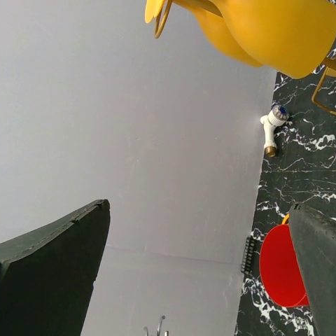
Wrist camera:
Query: What depth does the camera see point column 83, row 50 at?
Result: 22.6 in.
Query: Estimate how far from the lens the red cup near column 278, row 265 is.
Result: 13.2 in.
Query: How far into the scene is point column 187, row 132, counting from the camera?
Result: 24.6 in.
Query: If I'm looking through this camera, how far away is point column 239, row 257?
Result: 25.4 in.
Query: Say the depth of point column 133, row 59.
Result: 23.6 in.
Query: Can you estimate how far point column 234, row 211 is from the red cup near column 278, row 265?
Result: 12.3 in.
Query: Camera distance of point column 186, row 133?
Result: 24.6 in.
